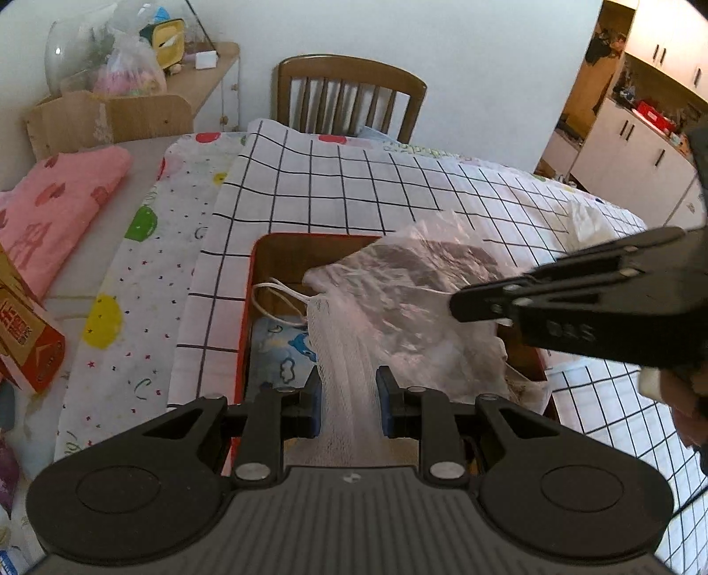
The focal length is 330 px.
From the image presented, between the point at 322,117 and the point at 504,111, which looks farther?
the point at 504,111

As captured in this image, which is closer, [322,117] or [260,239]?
[260,239]

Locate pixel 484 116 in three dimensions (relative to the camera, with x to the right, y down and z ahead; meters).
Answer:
(0.521, -0.695, 1.074)

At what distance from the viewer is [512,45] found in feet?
2.716

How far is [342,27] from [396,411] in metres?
1.099

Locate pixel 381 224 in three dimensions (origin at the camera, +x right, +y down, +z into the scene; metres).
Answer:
(0.033, -0.075, 0.343)

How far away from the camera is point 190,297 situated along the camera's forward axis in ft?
0.800

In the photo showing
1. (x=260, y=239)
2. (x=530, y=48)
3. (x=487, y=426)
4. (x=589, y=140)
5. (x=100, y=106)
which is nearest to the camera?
(x=487, y=426)

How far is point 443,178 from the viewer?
432 mm

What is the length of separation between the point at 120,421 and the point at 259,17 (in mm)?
1073

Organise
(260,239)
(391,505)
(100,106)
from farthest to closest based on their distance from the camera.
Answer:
(100,106) → (260,239) → (391,505)

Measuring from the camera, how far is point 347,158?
1.366ft

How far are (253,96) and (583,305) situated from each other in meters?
1.130

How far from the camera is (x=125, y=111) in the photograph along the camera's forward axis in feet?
1.188

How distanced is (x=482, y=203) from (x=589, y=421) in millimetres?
303

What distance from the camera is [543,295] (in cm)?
12.1

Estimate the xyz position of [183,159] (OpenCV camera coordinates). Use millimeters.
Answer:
(-209, -170, 354)

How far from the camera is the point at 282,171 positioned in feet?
1.218

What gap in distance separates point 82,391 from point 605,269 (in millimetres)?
337

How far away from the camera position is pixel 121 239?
0.881ft

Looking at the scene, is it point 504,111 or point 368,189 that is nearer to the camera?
point 368,189

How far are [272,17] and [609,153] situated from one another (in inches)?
96.61

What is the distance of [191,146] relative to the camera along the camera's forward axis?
39.0 centimetres
